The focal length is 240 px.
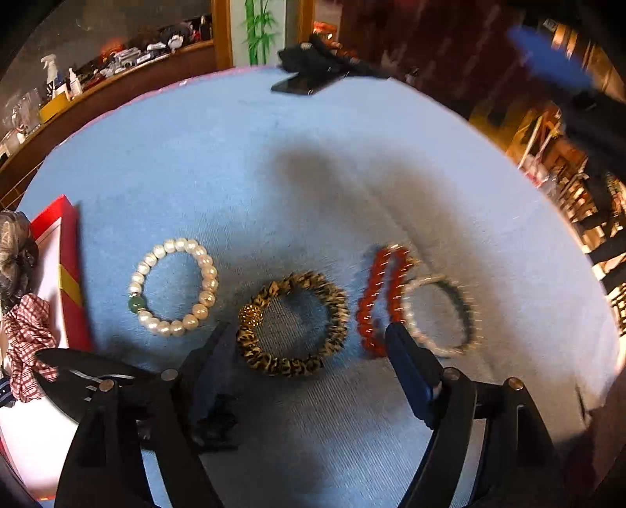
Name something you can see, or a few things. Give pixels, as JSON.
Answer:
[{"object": "red bead bracelet", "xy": [371, 299]}, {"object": "plaid scrunchie", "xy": [27, 335]}, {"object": "leopard-print bracelet", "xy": [337, 305]}, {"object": "pearl bracelet", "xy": [207, 273]}, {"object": "red-rimmed white tray", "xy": [70, 273]}, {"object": "pale bead bracelet", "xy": [465, 308]}]

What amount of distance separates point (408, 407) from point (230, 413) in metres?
0.10

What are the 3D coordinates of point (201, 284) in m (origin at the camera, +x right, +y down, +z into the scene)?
(-0.069, 0.015, 0.140)

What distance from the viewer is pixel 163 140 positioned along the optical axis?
0.23 meters

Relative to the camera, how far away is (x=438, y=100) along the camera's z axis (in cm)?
188.1

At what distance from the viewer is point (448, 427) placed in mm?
47

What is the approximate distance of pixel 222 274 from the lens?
0.14m

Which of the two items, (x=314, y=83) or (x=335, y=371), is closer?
(x=335, y=371)

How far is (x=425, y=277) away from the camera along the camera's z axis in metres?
0.15

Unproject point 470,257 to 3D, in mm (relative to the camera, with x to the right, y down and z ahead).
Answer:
(128, -3, 163)

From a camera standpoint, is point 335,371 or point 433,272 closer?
point 335,371

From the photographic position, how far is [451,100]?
5.726 feet

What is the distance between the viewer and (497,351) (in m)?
0.12

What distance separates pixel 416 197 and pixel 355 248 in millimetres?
86

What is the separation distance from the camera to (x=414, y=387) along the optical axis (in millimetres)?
76

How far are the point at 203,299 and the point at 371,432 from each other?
0.395 feet

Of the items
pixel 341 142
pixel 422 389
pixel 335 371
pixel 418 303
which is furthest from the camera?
pixel 341 142

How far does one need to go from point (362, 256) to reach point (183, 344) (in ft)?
0.41
